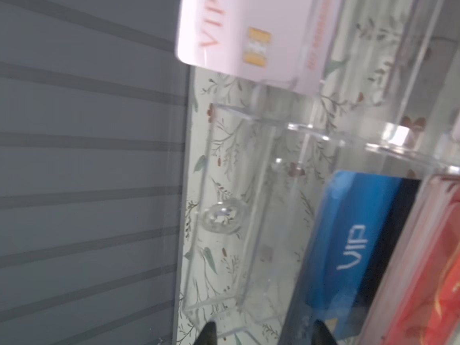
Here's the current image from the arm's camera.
Turning the image 90 degrees counterclockwise, in which half would the blue VIP card @ (338, 250) land, bottom or top?
=> top
In a horizontally flipped copy of this image, which side of the red cards @ (458, 275) would the blue VIP card @ (338, 250) be on, right or left?
=> right
